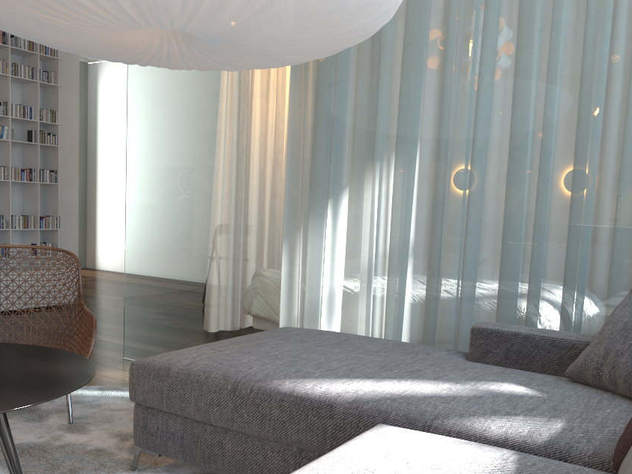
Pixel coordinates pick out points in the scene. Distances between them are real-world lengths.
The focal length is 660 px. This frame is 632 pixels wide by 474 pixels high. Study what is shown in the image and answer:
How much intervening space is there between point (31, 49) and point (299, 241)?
361 cm

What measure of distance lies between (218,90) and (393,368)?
1.97 metres

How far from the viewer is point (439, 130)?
9.45ft

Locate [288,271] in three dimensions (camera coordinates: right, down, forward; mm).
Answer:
(-139, 175, 3308)

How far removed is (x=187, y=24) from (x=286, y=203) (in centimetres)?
151

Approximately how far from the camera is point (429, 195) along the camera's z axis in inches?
114

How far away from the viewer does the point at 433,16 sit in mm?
2890

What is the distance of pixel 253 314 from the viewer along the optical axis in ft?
11.3

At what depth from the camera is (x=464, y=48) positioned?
2820 millimetres

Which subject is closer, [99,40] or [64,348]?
[99,40]

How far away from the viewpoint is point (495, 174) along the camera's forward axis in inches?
108

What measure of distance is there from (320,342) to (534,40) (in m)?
1.45

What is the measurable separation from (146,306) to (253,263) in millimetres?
839

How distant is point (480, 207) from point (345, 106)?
81cm

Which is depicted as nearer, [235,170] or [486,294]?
[486,294]

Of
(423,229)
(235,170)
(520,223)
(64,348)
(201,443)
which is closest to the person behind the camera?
(201,443)

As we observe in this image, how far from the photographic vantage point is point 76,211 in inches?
247

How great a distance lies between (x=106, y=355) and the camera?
4.04m

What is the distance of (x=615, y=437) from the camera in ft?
5.22

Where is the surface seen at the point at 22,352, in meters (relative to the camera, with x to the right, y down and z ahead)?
(-0.91, 0.36, 2.02)

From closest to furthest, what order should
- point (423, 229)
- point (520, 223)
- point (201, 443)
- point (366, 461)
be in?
point (366, 461), point (201, 443), point (520, 223), point (423, 229)

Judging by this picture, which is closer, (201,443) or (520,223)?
(201,443)

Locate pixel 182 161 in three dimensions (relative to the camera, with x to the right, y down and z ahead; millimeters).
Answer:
(-736, -414, 3675)
